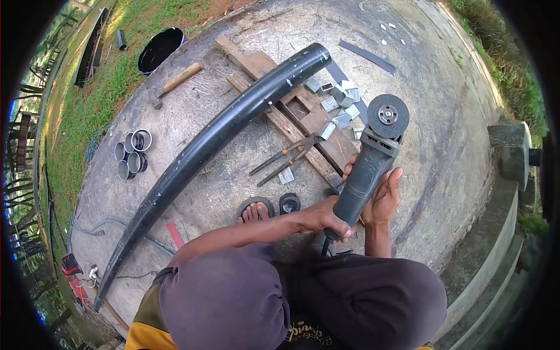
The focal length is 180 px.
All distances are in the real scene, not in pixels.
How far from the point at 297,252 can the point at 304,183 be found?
219mm

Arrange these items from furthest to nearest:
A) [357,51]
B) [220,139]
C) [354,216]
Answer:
[357,51] > [220,139] > [354,216]

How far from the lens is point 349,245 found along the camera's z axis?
0.515 m

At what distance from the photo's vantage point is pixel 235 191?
19.94 inches

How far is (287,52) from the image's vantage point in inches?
18.19

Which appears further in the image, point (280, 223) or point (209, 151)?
point (209, 151)

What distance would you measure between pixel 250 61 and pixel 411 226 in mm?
756

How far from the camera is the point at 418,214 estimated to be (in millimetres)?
502

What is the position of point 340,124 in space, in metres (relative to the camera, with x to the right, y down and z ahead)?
(0.164, -0.142, 0.449)

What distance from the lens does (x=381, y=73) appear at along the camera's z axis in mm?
463

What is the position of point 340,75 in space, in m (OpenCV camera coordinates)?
(0.188, -0.315, 0.471)

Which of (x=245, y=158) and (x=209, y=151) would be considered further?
(x=245, y=158)

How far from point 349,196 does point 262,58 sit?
1.349 ft

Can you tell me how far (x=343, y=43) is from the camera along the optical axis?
453 millimetres

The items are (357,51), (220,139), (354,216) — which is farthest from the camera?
(357,51)

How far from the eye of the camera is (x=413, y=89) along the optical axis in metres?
0.459

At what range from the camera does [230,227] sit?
32.2 cm

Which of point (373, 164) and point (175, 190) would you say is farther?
point (175, 190)

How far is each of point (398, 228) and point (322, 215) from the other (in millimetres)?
420

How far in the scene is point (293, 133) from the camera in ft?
1.451

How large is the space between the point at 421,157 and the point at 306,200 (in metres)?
0.444

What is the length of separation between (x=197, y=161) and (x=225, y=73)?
298 mm

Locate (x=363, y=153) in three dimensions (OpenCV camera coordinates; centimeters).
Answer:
(13.4, -3.7, 26.4)
